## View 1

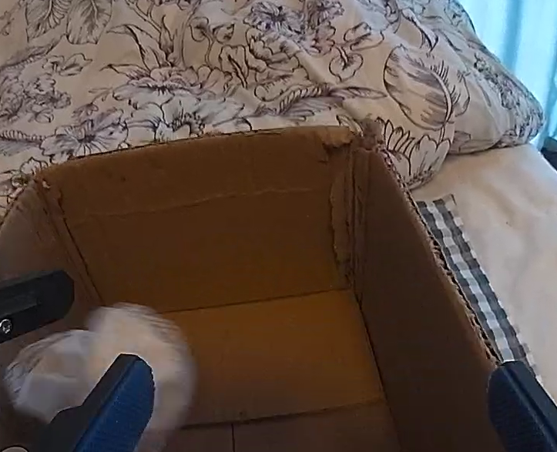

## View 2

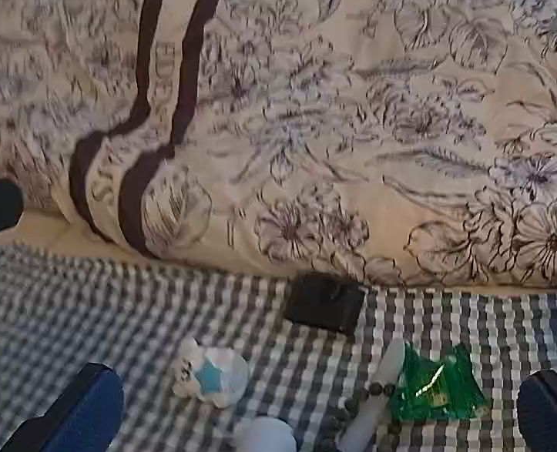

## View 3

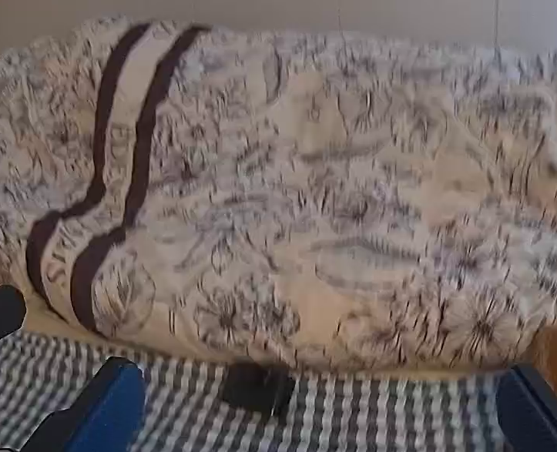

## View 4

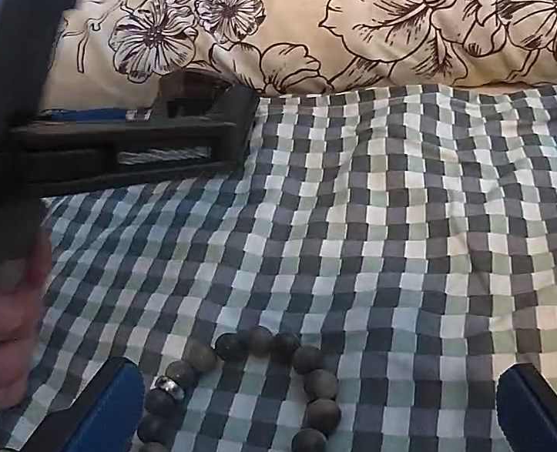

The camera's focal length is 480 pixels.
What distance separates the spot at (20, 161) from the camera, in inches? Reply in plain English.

The camera is 5.1 in from the spot at (20, 161).

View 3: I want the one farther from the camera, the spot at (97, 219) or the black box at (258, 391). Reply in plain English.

The spot at (97, 219), by depth.

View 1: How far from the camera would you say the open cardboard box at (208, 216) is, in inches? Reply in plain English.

Roughly 12.7 in from the viewpoint.

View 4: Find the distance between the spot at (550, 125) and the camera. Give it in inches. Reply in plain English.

Close to 8.9 in.

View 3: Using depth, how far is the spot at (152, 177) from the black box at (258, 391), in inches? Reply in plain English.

That's roughly 16.6 in.

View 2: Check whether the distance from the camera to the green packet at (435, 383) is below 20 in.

Yes.

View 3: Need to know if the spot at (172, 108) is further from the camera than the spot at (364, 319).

Yes.

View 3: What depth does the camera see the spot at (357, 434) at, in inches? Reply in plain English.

Somewhere near 16.5 in.

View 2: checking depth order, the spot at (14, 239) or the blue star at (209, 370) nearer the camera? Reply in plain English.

The blue star at (209, 370) is closer.

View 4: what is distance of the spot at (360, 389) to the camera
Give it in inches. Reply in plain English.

Approximately 6.3 in.

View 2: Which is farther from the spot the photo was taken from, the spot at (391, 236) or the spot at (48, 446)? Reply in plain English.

The spot at (391, 236).

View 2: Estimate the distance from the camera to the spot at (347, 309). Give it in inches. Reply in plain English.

17.2 in, roughly.

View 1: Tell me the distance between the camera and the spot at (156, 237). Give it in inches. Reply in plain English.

I'd say 12.9 in.

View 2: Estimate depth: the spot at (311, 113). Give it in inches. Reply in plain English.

25.3 in, roughly.

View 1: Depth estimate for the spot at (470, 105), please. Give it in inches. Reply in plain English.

The depth is 17.2 in.

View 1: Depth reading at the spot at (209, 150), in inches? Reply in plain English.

11.6 in.

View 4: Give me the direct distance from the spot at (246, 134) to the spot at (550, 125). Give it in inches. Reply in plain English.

It comes to 6.7 in.

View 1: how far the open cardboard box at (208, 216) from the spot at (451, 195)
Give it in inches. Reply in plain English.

It comes to 10.5 in.

